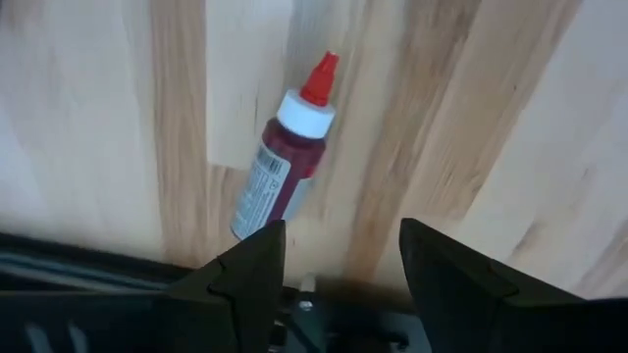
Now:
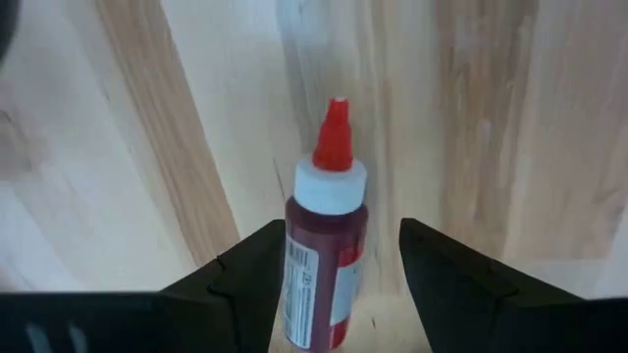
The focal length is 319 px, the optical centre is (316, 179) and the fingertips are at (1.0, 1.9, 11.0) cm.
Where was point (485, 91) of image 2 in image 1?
[423, 79]
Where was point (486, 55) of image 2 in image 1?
[430, 54]
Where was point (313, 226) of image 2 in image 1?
[290, 141]
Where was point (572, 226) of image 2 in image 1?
[449, 192]
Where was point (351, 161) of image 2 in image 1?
[327, 101]
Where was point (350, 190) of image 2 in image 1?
[321, 122]
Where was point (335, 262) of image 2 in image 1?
[299, 173]
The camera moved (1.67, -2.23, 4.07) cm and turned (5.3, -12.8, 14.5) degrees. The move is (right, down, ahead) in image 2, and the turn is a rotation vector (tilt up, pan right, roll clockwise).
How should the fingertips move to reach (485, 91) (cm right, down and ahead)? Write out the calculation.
Same point in image 1: (423, 79)
Lens distortion: small
With the camera's turn undone = (423, 79) rotated by (-5.3, 12.8, -14.5) degrees = (477, 68)
Disparity in y = 68 − 91 = -23 px
Pixels from centre = 68 − 179 = -111 px
Depth = (focal length × move down − pixels from centre × move ahead) / disparity = (319 × (-2.23) − (-111) × 4.07) / (-23) = (-711.37 − (-451.77)) / (-23) = -259.6 / (-23) = 11.3 cm
Right of the camera = (x − centre x) × depth / focal length = (485 − 316) × 11.3 / 319 = 6.0 cm
Down from the camera = (y − centre y) × depth / focal length = (91 − 179) × 11.3 / 319 = -3.1 cm
Offset = (right, down, depth) − fingertips = (6.0, -3.1, 11.3) − (1.0, 1.9, 11.0) = (5.0, -5.0, 0.3) cm
Between the fingers? no
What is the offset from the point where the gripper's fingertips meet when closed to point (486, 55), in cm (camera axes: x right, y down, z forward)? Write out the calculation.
Same point in image 1: (430, 54)
Lens distortion: small
With the camera's turn undone = (430, 54) rotated by (-5.3, 12.8, -14.5) degrees = (476, 41)
Disparity in y = 41 − 55 = -14 px
Pixels from centre = 41 − 179 = -138 px
Depth = (focal length × move down − pixels from centre × move ahead) / disparity = (319 × (-2.23) − (-138) × 4.07) / (-14) = (-711.37 − (-561.66)) / (-14) = -149.71 / (-14) = 10.7 cm
Right of the camera = (x − centre x) × depth / focal length = (486 − 316) × 10.7 / 319 = 5.7 cm
Down from the camera = (y − centre y) × depth / focal length = (55 − 179) × 10.7 / 319 = -4.2 cm
Offset = (right, down, depth) − fingertips = (5.7, -4.2, 10.7) − (1.0, 1.9, 11.0) = (4.7, -6.1, -0.3) cm
Between the fingers? no
